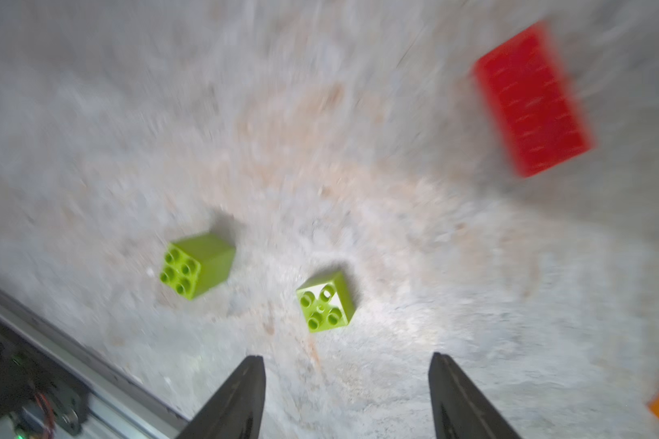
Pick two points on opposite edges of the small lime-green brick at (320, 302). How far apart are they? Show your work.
True span ≈ 3.7 cm
Endpoints: (301, 309), (350, 294)
Span in pixels = √((350 - 301)² + (309 - 294)²) = 51 px
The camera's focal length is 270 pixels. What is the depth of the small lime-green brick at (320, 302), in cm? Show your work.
Distance = focal length × true span / span in pixels = 270 × 3.7 / 51 = 19.6 cm
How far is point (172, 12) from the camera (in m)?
0.219
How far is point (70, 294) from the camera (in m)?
0.316
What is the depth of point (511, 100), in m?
0.139
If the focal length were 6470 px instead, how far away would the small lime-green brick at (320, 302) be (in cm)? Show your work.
Distance = focal length × true span / span in pixels = 6470 × 3.7 / 51 = 469.4 cm
